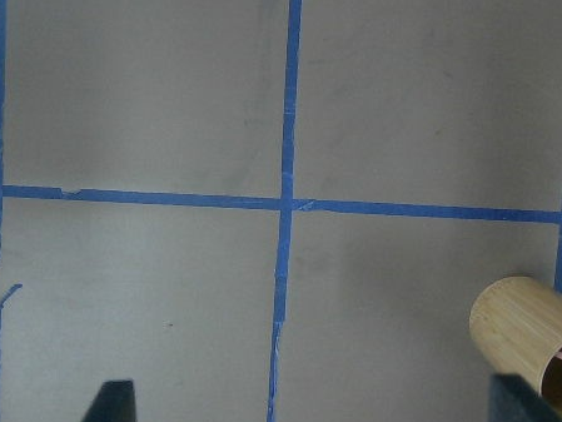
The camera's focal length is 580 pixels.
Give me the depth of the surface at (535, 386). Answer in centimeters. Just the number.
38.9
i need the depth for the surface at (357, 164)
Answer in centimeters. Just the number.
48.8
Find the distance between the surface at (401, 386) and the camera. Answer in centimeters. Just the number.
51.7
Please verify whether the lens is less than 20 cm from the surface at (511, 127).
No.
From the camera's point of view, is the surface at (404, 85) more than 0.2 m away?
Yes.
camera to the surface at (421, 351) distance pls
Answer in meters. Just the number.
0.513
